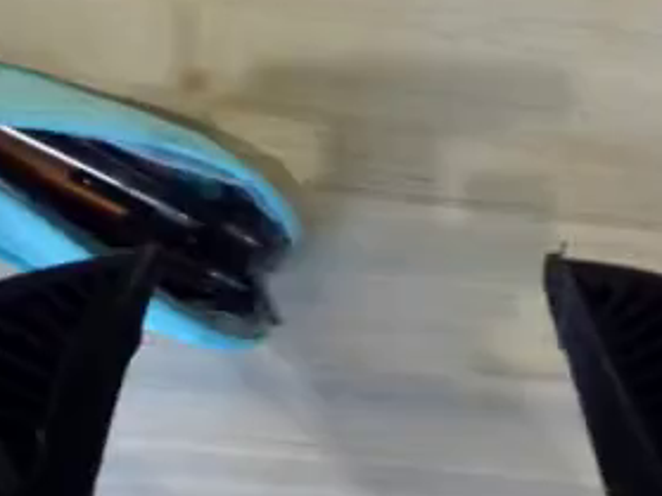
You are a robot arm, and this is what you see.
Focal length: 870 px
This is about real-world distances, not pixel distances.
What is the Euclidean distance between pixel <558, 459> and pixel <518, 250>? 0.122 m
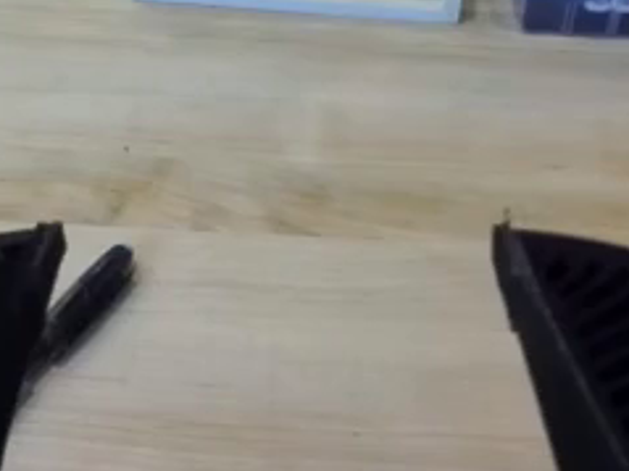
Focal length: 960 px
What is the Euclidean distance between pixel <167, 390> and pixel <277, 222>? 0.095 m
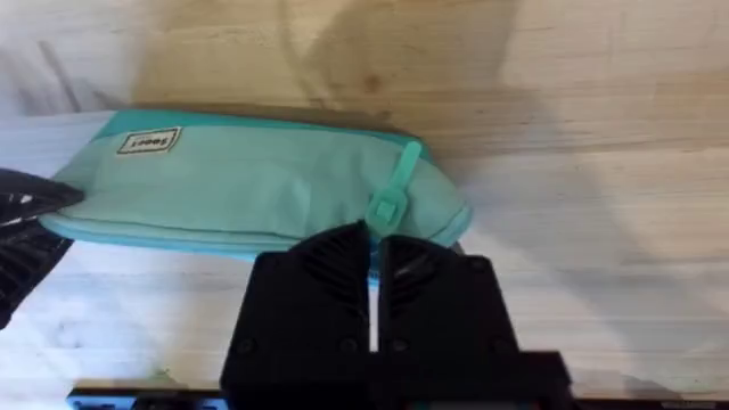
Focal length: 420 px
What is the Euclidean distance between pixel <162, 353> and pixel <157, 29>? 0.299 m
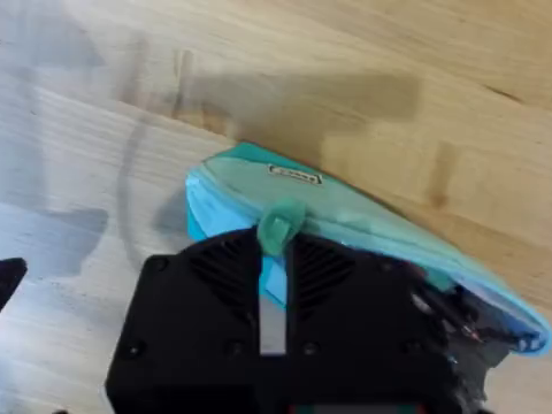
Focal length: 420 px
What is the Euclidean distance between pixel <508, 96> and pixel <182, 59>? 0.226 m
